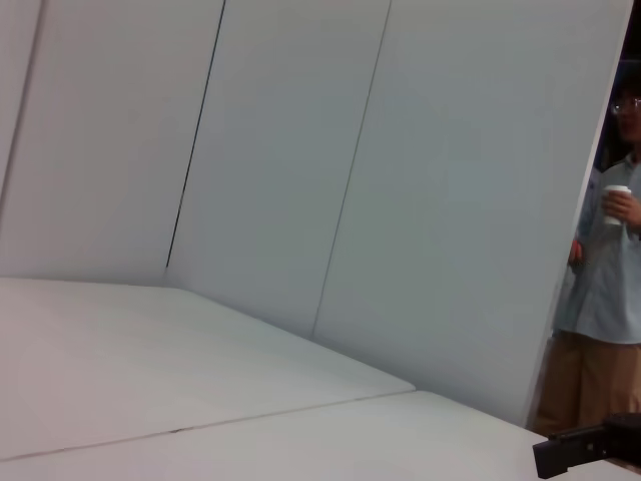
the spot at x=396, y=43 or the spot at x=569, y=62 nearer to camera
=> Comparing the spot at x=396, y=43 with the spot at x=569, y=62, the nearer to the camera is the spot at x=569, y=62.
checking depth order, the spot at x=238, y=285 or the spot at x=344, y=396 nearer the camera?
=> Of the two, the spot at x=238, y=285 and the spot at x=344, y=396, the one nearest the camera is the spot at x=344, y=396.
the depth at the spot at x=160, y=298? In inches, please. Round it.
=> Relative to the camera, the spot at x=160, y=298 sits at a depth of 44 inches.
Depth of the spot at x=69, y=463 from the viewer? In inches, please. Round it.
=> The estimated depth of the spot at x=69, y=463 from the camera is 17 inches.
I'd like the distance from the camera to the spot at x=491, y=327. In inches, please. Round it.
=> The spot at x=491, y=327 is at a depth of 35 inches.
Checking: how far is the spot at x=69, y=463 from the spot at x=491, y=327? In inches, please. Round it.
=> The segment joining the spot at x=69, y=463 and the spot at x=491, y=327 has a length of 25 inches.
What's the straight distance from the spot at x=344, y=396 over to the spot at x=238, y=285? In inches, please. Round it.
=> The Euclidean distance from the spot at x=344, y=396 to the spot at x=238, y=285 measures 20 inches.
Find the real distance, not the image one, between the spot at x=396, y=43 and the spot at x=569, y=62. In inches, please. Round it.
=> The spot at x=569, y=62 lies at a distance from the spot at x=396, y=43 of about 12 inches.
